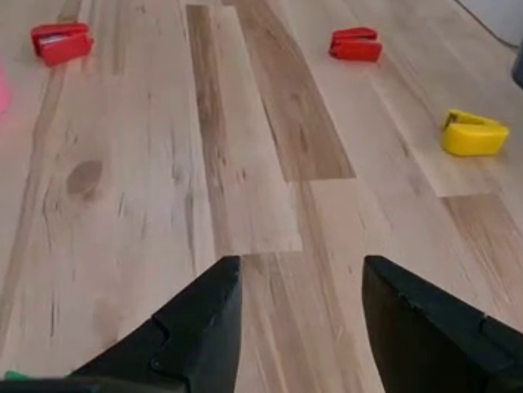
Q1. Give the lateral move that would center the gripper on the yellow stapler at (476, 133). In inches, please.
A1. Estimate: 4.8 inches to the right.

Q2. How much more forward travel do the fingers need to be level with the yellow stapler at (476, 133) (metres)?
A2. 0.199 metres ahead.

